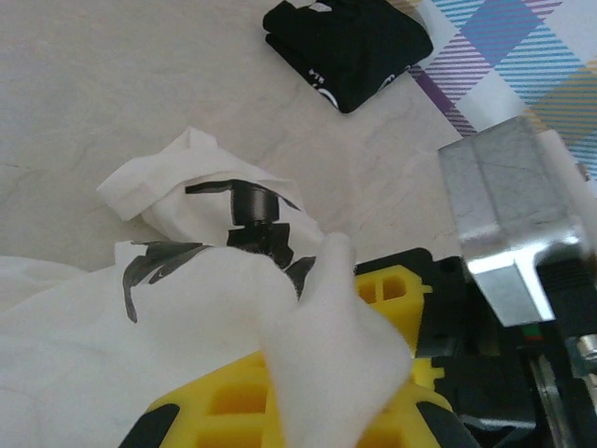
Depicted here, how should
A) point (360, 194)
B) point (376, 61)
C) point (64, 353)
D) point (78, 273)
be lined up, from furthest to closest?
1. point (376, 61)
2. point (360, 194)
3. point (78, 273)
4. point (64, 353)

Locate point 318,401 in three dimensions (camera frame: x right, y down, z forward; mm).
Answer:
(4, 31, 64)

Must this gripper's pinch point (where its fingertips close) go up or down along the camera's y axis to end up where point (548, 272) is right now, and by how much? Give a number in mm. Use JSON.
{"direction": "up", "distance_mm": 26}

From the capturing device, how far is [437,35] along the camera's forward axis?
64.4cm

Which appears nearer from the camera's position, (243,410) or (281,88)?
(243,410)

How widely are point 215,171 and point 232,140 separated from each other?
12.0cm

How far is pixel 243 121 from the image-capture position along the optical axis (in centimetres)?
43.4

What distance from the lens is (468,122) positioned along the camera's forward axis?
667 mm

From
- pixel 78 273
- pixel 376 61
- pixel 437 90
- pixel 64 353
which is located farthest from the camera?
pixel 437 90

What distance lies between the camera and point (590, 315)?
72 millimetres

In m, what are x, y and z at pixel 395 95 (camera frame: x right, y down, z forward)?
(0.165, -0.208, 0.586)

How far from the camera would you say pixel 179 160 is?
11.91 inches

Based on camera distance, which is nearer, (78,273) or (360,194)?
(78,273)

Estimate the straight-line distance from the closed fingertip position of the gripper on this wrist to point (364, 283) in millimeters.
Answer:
70

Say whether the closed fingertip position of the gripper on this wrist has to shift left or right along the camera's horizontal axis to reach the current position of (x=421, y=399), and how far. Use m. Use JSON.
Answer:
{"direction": "right", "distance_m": 0.022}

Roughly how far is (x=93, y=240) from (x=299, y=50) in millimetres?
358

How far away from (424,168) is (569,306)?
0.49 metres

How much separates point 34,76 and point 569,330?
44.8 centimetres

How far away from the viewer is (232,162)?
1.049 ft

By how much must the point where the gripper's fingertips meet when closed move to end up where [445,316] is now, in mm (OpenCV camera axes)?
(58, 0, 48)

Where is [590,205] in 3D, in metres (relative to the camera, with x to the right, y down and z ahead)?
(0.060, -0.004, 0.073)

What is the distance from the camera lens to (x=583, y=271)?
68 millimetres

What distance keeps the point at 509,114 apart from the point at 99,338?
67.3 centimetres

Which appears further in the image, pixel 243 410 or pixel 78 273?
pixel 78 273

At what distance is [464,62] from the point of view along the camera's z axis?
631 millimetres

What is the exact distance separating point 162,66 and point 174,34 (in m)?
0.06

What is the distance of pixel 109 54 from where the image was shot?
15.75 inches
